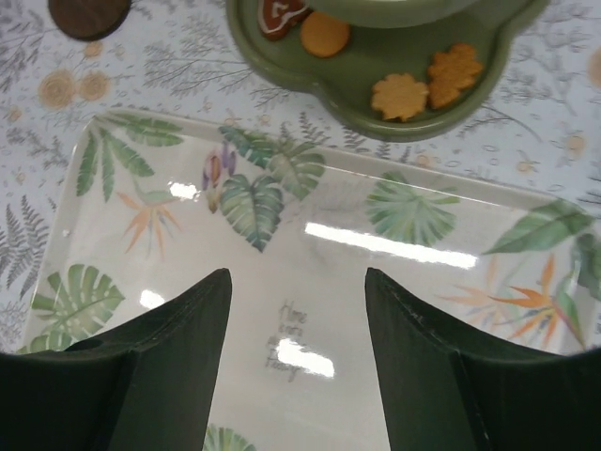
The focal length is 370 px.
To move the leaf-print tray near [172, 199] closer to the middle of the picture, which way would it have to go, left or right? right
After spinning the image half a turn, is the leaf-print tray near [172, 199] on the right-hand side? yes
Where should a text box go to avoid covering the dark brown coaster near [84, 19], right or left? right
